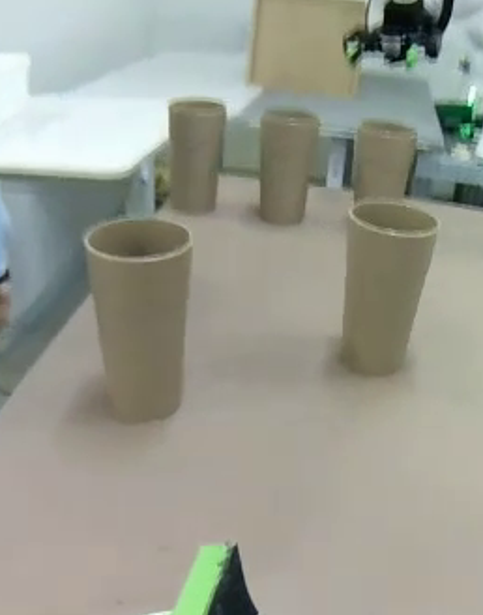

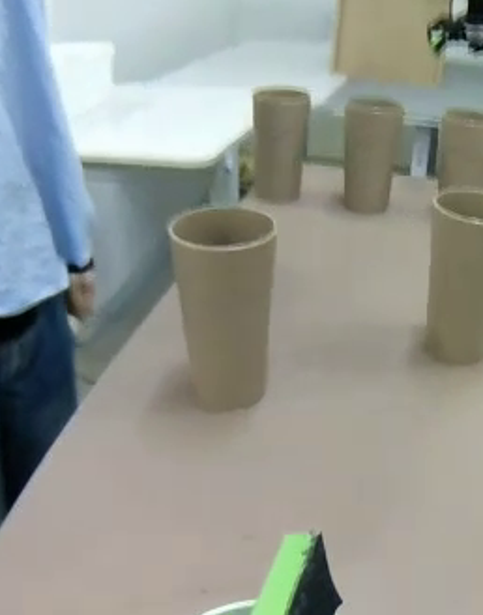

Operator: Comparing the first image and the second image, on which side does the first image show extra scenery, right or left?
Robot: Right
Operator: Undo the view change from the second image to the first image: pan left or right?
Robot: Left
